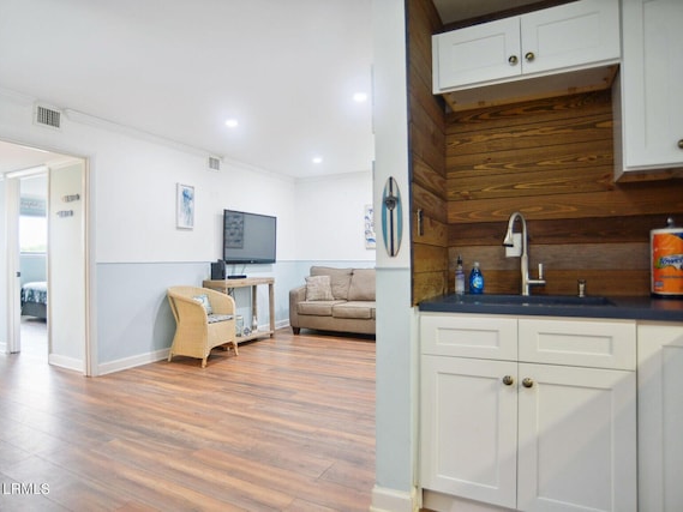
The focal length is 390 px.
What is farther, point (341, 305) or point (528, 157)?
point (341, 305)

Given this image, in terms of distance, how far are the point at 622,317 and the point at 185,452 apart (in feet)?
7.33

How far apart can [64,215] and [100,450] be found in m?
2.84

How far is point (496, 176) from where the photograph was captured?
207 cm

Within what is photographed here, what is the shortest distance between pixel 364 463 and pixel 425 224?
131 cm

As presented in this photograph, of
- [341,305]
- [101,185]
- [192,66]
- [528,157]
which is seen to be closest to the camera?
[528,157]

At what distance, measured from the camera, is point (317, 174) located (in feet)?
20.8

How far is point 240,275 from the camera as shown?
17.8 feet

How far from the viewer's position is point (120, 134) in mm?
3926

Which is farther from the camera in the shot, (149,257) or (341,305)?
(341,305)

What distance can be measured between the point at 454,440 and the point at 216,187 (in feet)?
14.4

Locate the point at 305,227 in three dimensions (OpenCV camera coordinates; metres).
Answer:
(-0.62, -0.50, 6.63)

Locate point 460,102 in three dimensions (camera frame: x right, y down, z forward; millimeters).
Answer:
(623, -806, 2031)

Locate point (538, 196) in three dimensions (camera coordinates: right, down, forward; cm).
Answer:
(101, -31, 199)

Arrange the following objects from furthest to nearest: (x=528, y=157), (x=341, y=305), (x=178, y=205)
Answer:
(x=341, y=305) → (x=178, y=205) → (x=528, y=157)

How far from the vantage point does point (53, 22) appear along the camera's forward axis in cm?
222

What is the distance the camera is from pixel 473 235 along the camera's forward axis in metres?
2.12

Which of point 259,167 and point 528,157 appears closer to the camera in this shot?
point 528,157

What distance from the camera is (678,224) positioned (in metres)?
1.76

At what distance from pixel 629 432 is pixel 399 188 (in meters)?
1.19

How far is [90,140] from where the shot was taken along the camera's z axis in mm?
3673

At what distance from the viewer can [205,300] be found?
14.5ft

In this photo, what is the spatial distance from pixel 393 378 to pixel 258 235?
440 centimetres
